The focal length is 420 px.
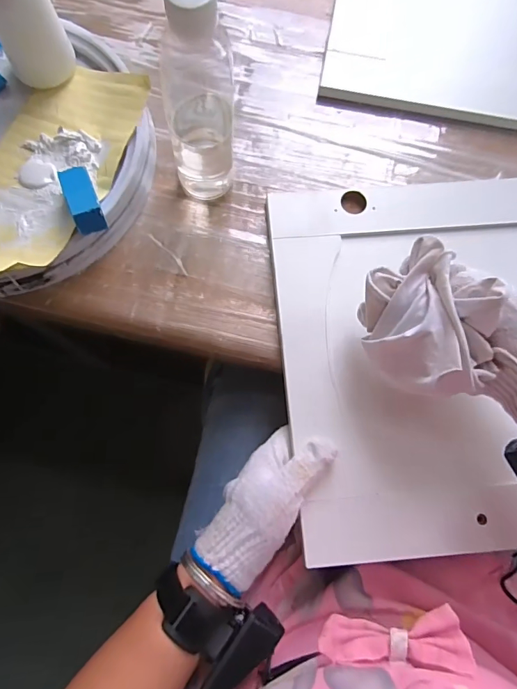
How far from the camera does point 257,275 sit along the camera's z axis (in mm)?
406

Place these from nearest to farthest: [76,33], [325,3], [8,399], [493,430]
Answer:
[493,430] < [76,33] < [325,3] < [8,399]

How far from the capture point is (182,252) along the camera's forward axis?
15.98 inches

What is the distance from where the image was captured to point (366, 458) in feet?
1.180

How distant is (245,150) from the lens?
433 millimetres

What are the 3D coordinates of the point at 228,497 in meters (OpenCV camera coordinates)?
(-0.025, 0.124, 0.341)

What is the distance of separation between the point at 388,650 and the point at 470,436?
17.5cm

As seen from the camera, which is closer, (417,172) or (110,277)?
(110,277)

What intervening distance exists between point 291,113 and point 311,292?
21.1 cm

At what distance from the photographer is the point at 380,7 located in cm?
48.7

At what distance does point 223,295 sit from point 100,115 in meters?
0.219

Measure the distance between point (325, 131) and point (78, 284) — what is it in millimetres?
303

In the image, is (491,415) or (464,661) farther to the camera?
(491,415)

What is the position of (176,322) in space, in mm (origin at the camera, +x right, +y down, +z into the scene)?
(-78, -21, 391)

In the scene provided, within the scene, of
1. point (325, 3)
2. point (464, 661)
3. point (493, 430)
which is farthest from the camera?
point (325, 3)

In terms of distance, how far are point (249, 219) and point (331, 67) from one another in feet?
0.669

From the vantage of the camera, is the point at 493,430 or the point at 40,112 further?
the point at 40,112

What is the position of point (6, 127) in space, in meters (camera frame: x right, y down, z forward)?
(-0.250, -0.216, 0.400)

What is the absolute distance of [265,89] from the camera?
45.4 cm

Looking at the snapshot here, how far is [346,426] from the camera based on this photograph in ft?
1.197

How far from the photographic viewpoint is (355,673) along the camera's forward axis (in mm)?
239

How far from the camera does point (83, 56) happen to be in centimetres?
42.0

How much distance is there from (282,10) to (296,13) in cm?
1.7
